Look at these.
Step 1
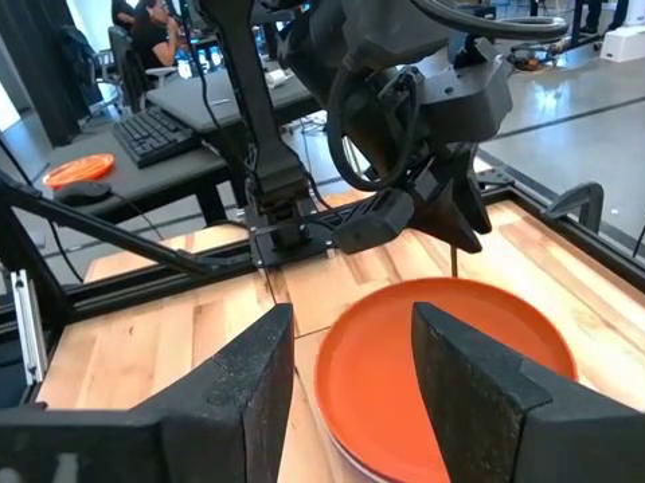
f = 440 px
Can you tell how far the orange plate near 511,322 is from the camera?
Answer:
Roughly 383 millimeters.
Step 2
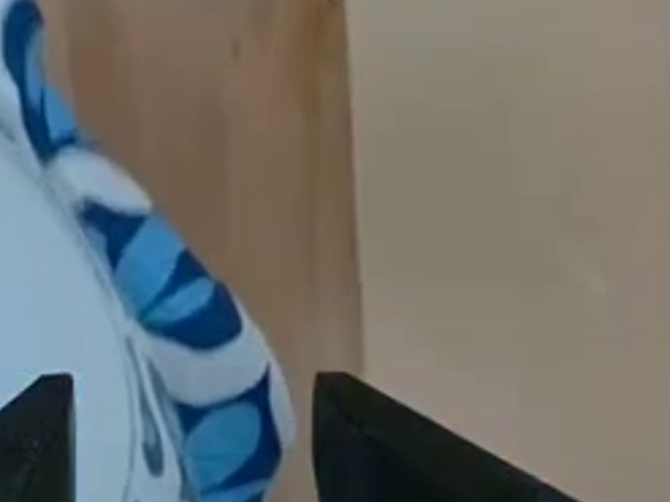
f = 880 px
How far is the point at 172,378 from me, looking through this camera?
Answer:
Roughly 108 millimeters.
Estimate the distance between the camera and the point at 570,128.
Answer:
Roughly 149 millimeters.
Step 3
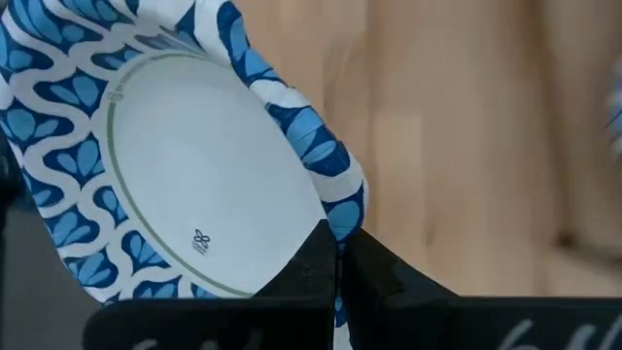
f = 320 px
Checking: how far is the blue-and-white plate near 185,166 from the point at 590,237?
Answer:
Roughly 294 millimeters.
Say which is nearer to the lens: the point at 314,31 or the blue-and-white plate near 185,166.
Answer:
The blue-and-white plate near 185,166.
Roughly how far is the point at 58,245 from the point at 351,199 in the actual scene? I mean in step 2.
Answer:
Roughly 50 millimeters.
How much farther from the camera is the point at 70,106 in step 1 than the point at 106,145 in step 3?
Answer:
4413 millimeters.
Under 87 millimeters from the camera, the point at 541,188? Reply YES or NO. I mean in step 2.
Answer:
NO.
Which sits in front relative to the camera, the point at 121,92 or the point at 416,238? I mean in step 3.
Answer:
The point at 121,92.
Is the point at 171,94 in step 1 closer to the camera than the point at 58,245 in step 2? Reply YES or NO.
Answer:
NO.
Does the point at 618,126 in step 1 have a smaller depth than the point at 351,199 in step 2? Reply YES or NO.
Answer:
NO.
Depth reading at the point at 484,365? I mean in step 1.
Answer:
Roughly 72 millimeters.
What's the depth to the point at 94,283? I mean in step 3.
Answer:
Roughly 160 millimeters.
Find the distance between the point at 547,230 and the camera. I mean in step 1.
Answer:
Roughly 627 millimeters.
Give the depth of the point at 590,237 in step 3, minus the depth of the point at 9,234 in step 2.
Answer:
93 millimeters.
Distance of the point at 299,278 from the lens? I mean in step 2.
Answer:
Roughly 154 millimeters.
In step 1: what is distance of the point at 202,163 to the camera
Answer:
Roughly 932 millimeters.
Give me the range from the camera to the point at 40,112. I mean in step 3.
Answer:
Roughly 146 millimeters.
